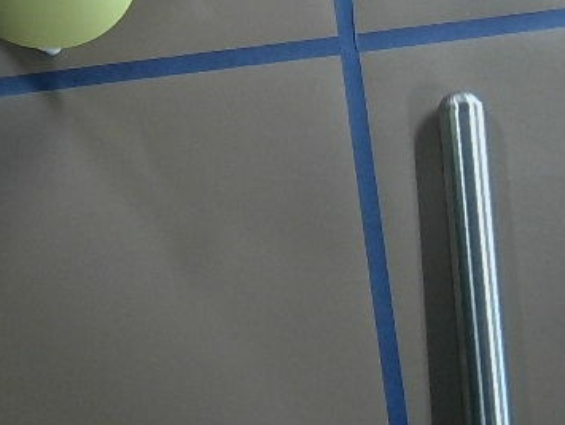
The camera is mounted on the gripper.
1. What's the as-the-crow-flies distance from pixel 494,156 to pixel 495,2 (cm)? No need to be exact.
about 8 cm
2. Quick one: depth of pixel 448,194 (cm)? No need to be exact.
about 37 cm
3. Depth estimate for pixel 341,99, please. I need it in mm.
about 382 mm
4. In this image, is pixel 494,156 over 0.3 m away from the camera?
yes
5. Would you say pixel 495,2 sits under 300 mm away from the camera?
no
